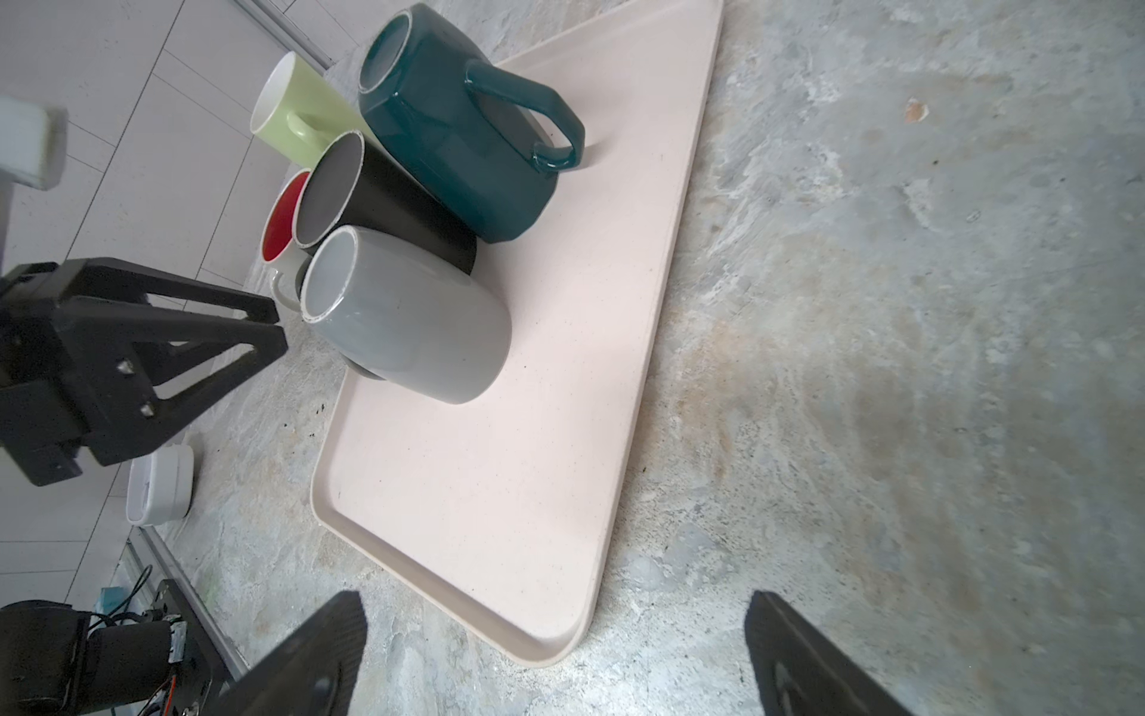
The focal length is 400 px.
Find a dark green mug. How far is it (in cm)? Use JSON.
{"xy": [439, 102], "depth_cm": 22.3}
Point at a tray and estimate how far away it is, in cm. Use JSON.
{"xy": [474, 493], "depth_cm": 25.6}
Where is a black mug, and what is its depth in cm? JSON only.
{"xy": [359, 192], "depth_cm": 24.7}
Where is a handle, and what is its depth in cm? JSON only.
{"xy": [486, 80], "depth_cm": 22.2}
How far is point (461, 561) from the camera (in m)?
0.25
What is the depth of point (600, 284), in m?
0.24
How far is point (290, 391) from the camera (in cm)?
44.5
